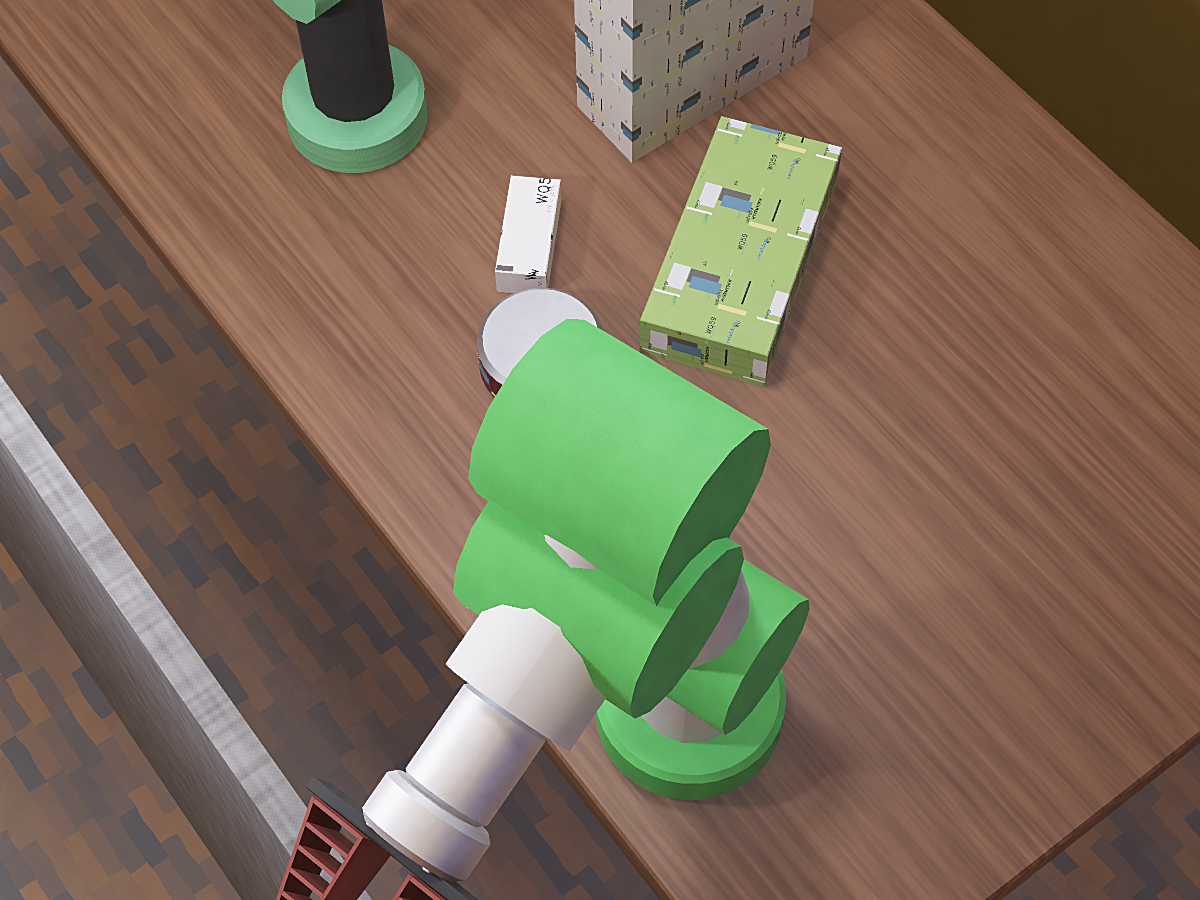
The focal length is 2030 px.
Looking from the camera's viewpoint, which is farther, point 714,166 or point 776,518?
point 714,166

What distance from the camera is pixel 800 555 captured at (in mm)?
1307

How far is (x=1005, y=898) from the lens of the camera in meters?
1.87

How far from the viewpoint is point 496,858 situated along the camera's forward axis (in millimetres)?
1892

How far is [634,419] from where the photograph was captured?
82.3 centimetres

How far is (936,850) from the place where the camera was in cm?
120.8

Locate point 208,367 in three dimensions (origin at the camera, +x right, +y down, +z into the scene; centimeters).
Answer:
(-41.7, -8.8, 216.6)

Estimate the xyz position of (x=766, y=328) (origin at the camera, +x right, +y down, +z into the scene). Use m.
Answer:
(0.110, -0.080, 1.346)

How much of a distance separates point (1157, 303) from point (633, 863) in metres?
0.53

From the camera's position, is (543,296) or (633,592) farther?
(543,296)

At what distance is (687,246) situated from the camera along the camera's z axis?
138.0cm

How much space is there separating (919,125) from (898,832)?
0.54 meters

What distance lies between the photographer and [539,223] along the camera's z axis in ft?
4.62

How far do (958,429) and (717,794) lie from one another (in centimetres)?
30.8

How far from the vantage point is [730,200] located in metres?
1.40

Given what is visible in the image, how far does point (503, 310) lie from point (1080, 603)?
0.42m

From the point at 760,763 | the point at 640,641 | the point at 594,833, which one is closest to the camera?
the point at 640,641
